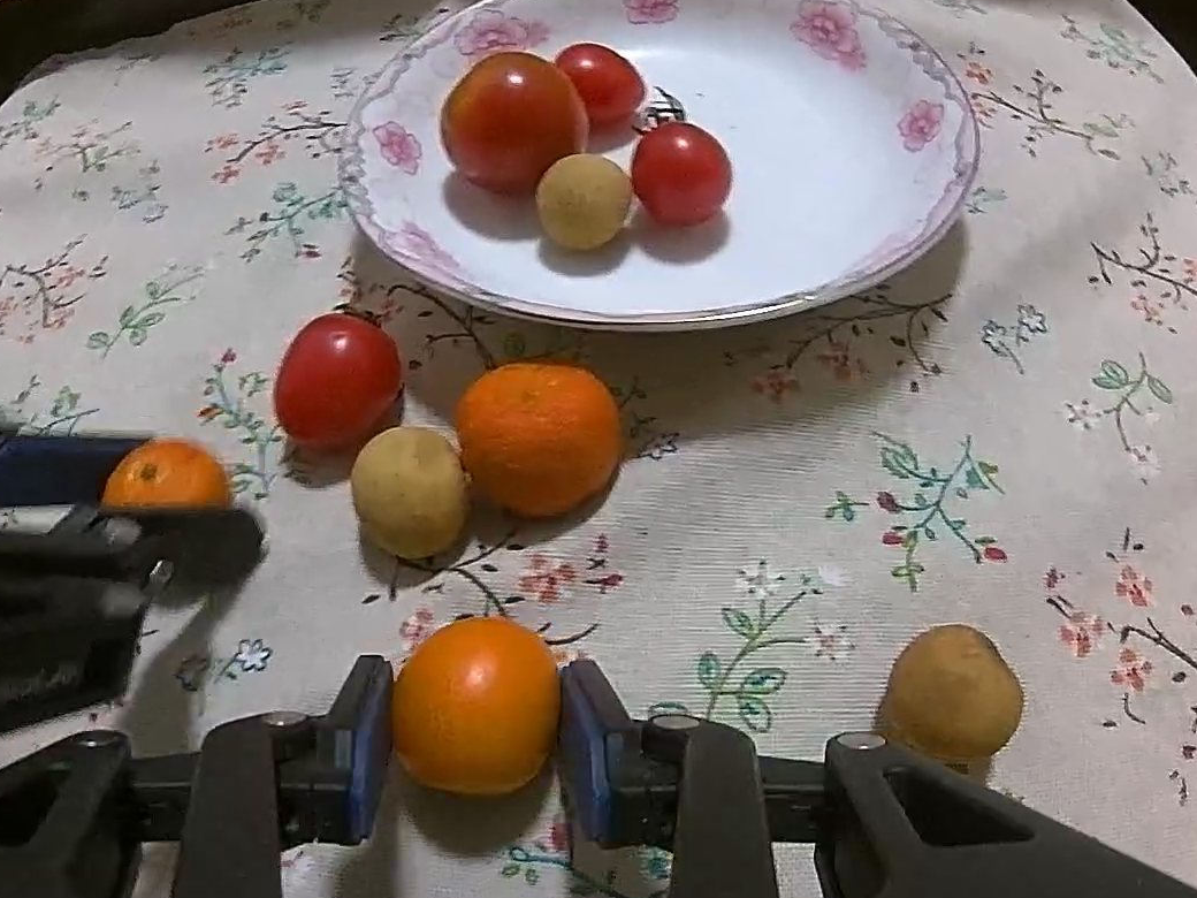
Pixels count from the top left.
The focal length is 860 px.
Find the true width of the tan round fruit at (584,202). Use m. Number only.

0.026

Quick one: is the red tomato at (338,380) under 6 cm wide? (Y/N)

Y

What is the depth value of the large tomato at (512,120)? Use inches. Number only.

8.8

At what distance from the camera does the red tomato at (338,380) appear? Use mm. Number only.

206

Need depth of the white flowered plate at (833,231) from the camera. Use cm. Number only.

21.4

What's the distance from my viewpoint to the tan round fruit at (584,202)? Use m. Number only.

0.217

